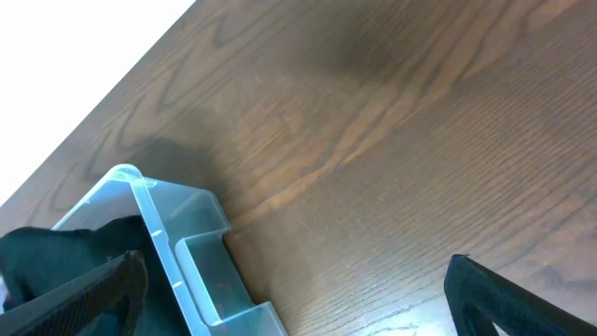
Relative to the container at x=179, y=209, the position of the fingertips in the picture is lower.
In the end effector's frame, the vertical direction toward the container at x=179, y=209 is down.
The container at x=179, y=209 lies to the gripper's left.
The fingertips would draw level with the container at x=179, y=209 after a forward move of 21 cm.
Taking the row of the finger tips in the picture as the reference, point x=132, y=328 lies below it.
